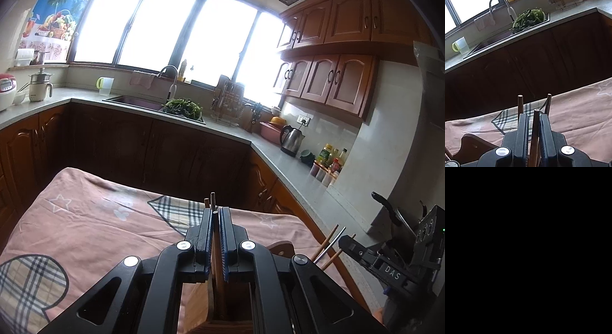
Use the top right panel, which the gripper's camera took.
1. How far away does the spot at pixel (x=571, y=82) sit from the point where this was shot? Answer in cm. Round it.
131 cm
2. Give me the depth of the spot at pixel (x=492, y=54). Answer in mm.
1256 mm
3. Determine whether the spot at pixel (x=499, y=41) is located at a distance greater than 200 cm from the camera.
no
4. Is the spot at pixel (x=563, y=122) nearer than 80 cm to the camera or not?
yes
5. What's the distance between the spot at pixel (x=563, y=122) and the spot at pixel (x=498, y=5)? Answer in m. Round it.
1.54 m
